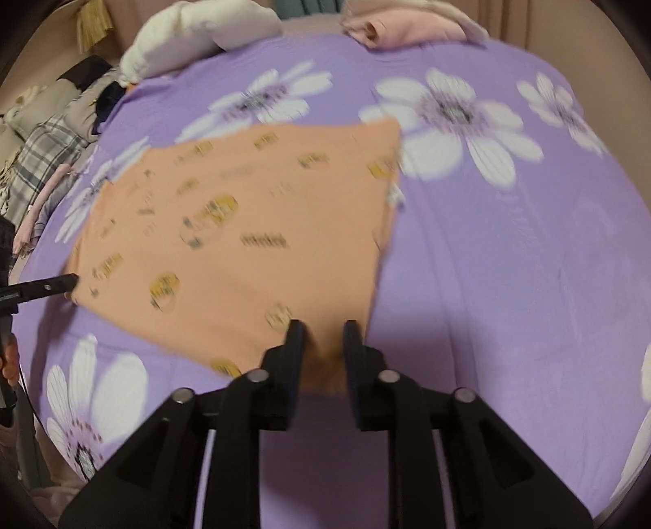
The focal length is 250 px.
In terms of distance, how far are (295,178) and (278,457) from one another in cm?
18.1

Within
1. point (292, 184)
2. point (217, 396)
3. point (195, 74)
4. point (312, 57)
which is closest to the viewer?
point (217, 396)

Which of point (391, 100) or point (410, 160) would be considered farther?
point (391, 100)

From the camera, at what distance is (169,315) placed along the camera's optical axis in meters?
0.142

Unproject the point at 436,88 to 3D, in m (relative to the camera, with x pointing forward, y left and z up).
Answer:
(0.256, -0.153, 0.247)

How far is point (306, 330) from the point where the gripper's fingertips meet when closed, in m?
0.017

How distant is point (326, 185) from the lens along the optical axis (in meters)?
0.168

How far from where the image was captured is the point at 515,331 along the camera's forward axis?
11.0 cm

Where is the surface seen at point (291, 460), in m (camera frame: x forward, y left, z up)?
(0.096, 0.017, -0.097)

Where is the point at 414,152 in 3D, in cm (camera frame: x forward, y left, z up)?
(19.5, -7.8, 10.1)

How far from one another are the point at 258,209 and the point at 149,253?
4.20 inches

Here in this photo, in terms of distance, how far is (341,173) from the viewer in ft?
0.565

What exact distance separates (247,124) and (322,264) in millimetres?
256

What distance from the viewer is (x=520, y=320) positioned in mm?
113

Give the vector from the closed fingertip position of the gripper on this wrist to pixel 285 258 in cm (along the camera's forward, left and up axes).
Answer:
(1.2, 2.5, 4.1)

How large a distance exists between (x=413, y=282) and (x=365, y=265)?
30 mm

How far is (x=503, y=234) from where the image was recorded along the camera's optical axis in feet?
0.469

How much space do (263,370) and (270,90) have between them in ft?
1.366

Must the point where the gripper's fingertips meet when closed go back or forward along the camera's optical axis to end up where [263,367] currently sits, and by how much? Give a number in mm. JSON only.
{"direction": "back", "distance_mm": 43}

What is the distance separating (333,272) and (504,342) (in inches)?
4.18

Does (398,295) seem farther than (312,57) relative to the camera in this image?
No

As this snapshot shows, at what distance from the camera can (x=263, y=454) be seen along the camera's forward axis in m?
0.098

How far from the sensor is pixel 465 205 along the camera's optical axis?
15.9 centimetres

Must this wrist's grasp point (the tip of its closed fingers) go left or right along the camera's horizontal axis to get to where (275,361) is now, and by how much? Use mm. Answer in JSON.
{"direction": "left", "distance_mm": 21}

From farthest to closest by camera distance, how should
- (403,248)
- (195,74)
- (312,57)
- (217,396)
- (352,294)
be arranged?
1. (195,74)
2. (312,57)
3. (403,248)
4. (352,294)
5. (217,396)

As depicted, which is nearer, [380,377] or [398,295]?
[380,377]

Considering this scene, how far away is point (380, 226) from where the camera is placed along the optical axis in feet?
0.469
